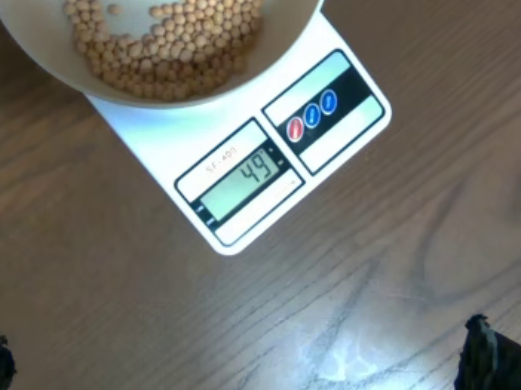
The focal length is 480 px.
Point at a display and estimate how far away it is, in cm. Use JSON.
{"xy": [256, 171], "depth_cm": 31.1}
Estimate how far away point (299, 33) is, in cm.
23.1
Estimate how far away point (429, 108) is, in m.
0.340
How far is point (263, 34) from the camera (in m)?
0.282
